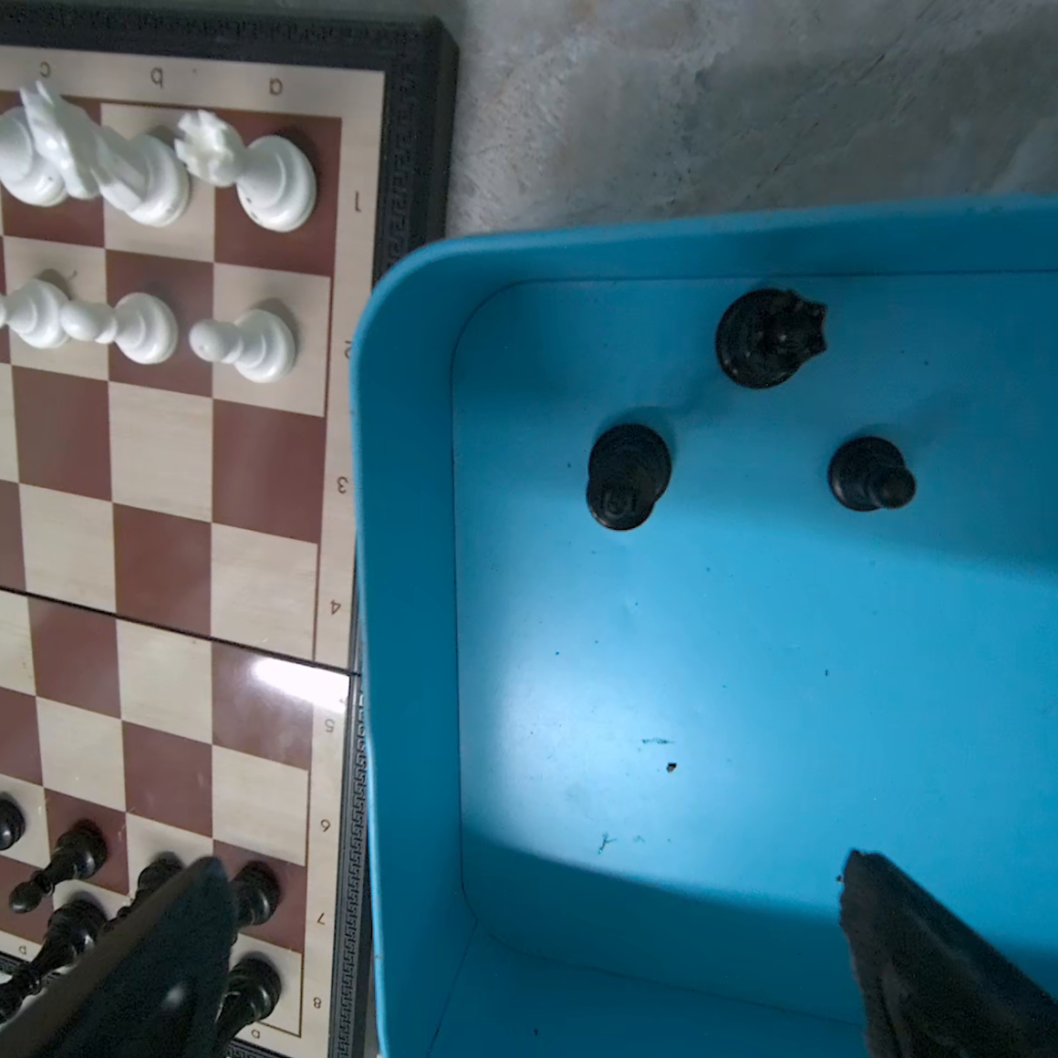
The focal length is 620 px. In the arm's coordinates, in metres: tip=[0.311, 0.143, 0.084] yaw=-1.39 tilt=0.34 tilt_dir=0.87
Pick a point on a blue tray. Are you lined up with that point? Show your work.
Blue tray: at (1041, 681)
Going straight down, the gripper lands at: (586, 678)
Gap right in the image ~ 0.105 m
Gap up in the image ~ 0.008 m
Image right, in the arm's axes = (cos(yaw), sin(yaw)) = (cos(-1.39), sin(-1.39)) = (0.180, -0.984)
Image up, in the arm's axes = (-sin(yaw), cos(yaw)) = (0.984, 0.180)
Move = gap right * image right + gap up * image up = 0.105 * (0.180, -0.984) + 0.008 * (0.984, 0.180) = (0.027, -0.102) m
Goal = tip + move = (0.311, 0.143) + (0.027, -0.102) = (0.338, 0.041) m
Length of the move = sqrt(0.027**2 + (-0.102)**2) = 0.106 m
Lined up (within 0.02 m)? 0.106 >= 0.02, so no
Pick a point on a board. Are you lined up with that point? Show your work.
Board: at (1, 560)
Going straight down, the gripper lands at: (586, 678)
Gap right in the image ~ -0.173 m
Gap up in the image ~ 0.027 m
Image right, in the arm's axes = (cos(yaw), sin(yaw)) = (cos(-1.39), sin(-1.39)) = (0.180, -0.984)
Image up, in the arm's axes = (-sin(yaw), cos(yaw)) = (0.984, 0.180)
Move = gap right * image right + gap up * image up = -0.173 * (0.180, -0.984) + 0.027 * (0.984, 0.180) = (-0.005, 0.175) m
Goal = tip + move = (0.311, 0.143) + (-0.005, 0.175) = (0.306, 0.318) m
Length of the move = sqrt((-0.005)**2 + 0.175**2) = 0.175 m
Lined up (within 0.02 m)? 0.175 >= 0.02, so no
